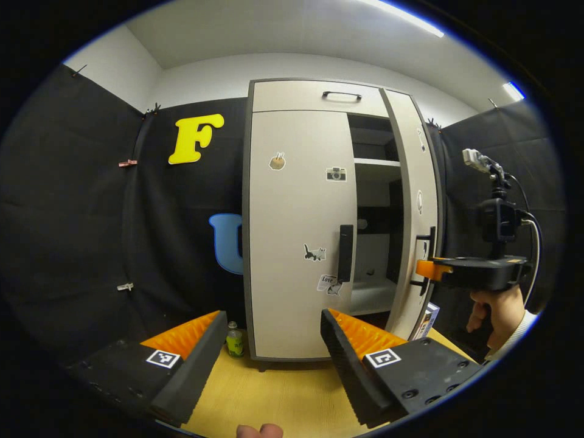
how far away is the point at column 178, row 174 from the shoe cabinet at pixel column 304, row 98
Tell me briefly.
About 0.703 m apart.
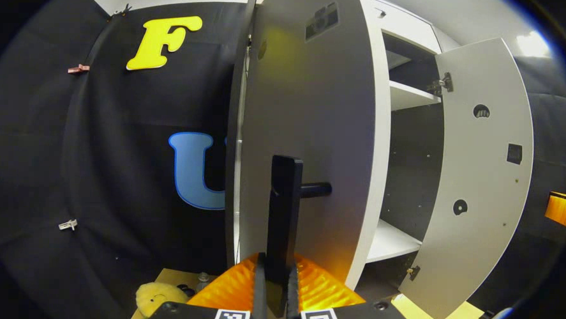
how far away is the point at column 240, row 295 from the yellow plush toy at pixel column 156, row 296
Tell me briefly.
About 0.199 m apart.
